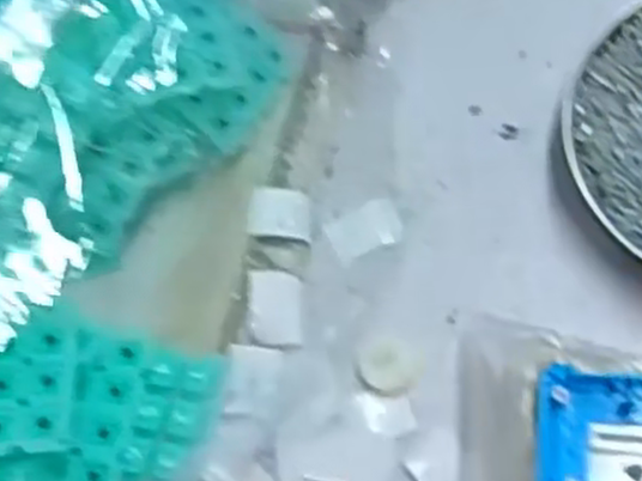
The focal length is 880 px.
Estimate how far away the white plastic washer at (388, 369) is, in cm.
33.6
